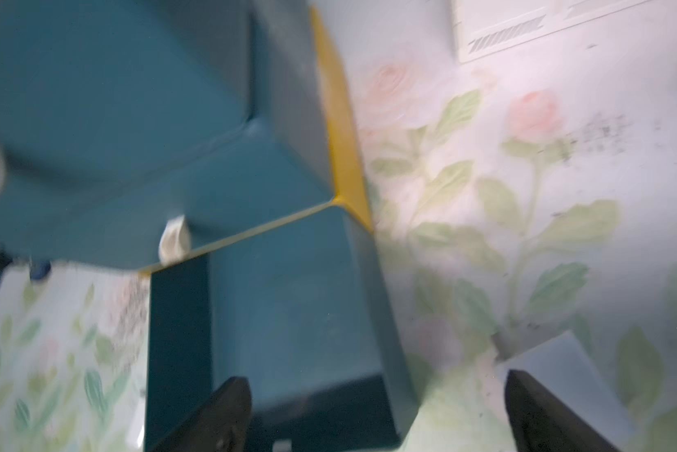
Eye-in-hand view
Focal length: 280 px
<question>From the image, estimate how long the lowest white tab handle near [174, 243] really is.
A) 2.6 cm
B) 0.8 cm
C) 1.4 cm</question>
<answer>A</answer>
